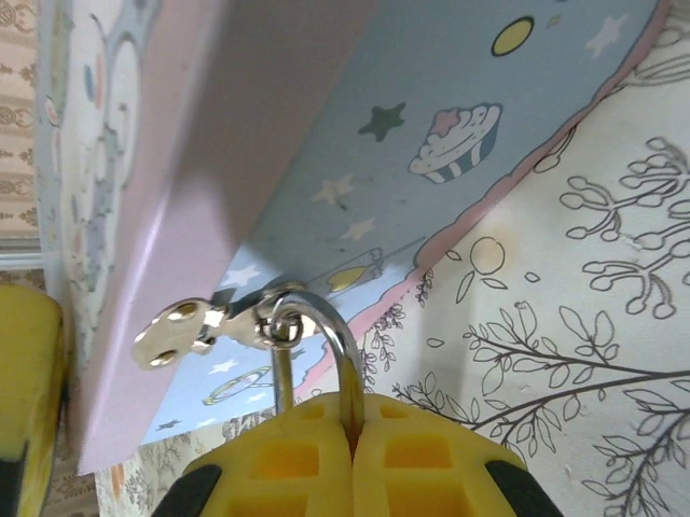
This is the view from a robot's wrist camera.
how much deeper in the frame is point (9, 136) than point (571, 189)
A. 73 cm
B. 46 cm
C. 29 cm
B.
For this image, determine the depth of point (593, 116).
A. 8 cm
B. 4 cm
A.
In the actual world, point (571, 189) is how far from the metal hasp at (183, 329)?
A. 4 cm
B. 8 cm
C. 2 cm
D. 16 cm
B.
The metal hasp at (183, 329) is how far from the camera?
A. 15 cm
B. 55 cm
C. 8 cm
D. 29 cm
C.
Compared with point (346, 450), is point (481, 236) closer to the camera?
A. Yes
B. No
B.
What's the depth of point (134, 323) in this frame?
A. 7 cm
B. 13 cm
A.
